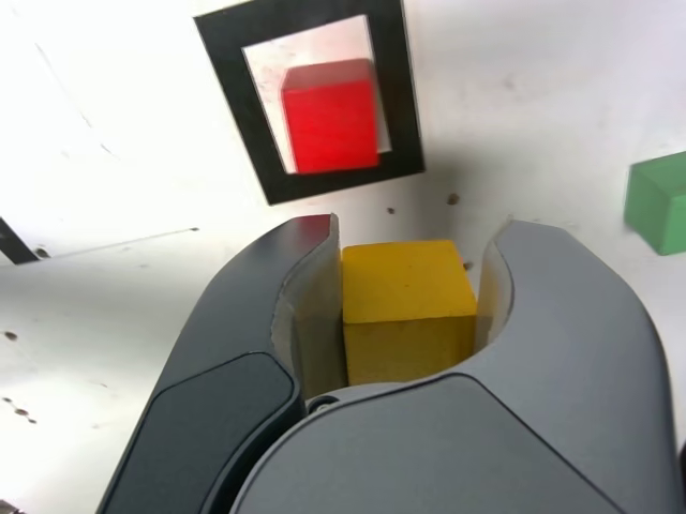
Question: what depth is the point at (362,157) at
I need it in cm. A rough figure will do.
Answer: about 20 cm

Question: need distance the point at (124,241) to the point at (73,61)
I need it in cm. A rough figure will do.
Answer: about 11 cm

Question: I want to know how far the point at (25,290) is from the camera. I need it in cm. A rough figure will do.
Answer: about 30 cm

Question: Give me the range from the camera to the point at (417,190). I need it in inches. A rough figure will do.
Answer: about 10 in

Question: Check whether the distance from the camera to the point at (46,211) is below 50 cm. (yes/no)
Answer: yes

